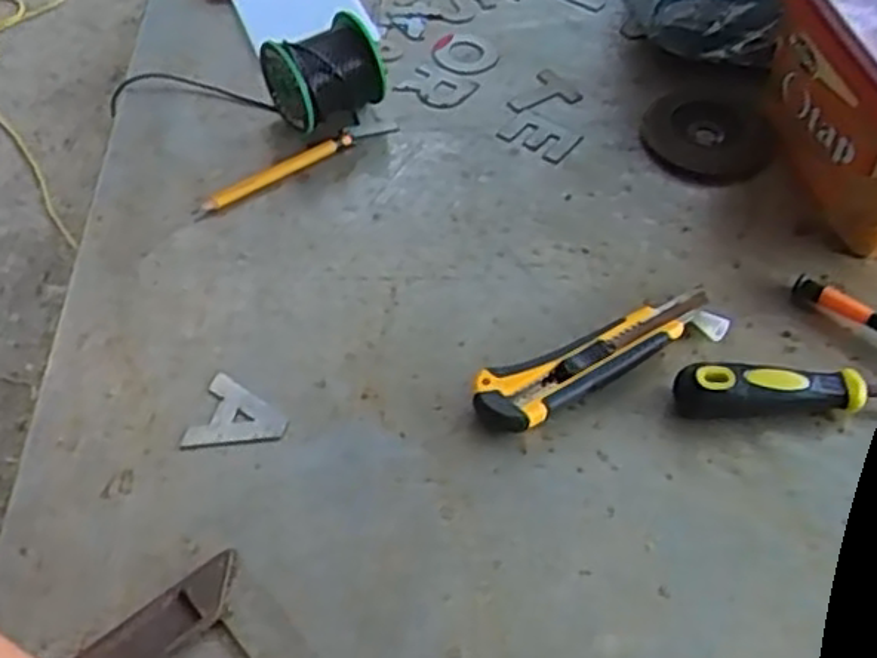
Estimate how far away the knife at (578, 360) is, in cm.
56.8
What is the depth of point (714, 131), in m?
0.714
